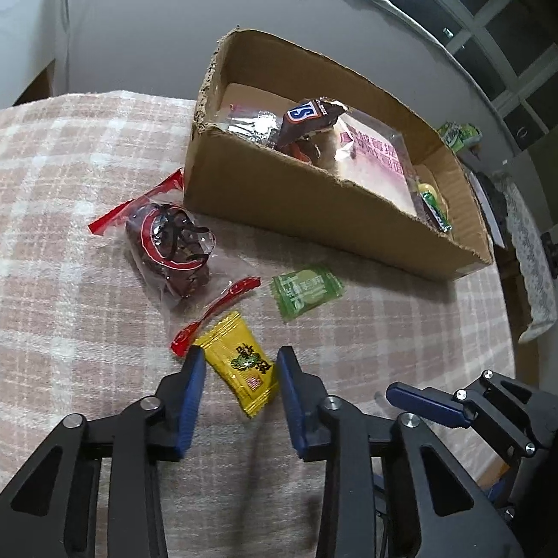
The pink-printed pack is the target; the vertical direction the yellow candy at [236, 361] needs to travel in the image is up.
to get centred horizontally in the frame, the pink-printed pack needs to go left.
The vertical direction in the picture that takes the green candy at [307, 289] to the pink-printed pack is up.
In this shot, the vertical image direction of the cardboard box at [289, 201] with respect to the yellow candy at [236, 361] is up.
In this photo, the way the pink-printed pack must go, left or right, to reach the yellow candy at [236, 361] is left.
